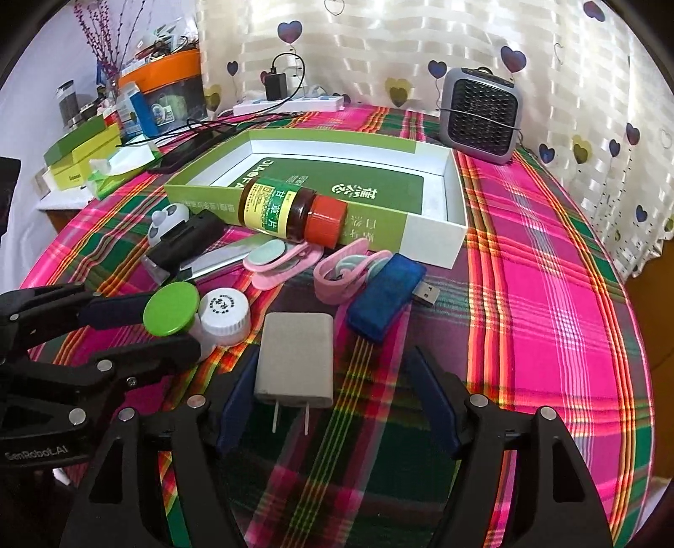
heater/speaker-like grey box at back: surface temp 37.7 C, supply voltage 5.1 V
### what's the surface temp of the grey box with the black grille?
37.7 C

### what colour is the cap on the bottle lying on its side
Orange-red

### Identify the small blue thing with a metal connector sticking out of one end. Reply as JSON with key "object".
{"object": "USB stick"}

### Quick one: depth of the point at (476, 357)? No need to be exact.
Approx. 5 in.

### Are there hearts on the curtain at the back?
Yes, the curtain has a heart pattern.

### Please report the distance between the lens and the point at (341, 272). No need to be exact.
Approx. 6 in.

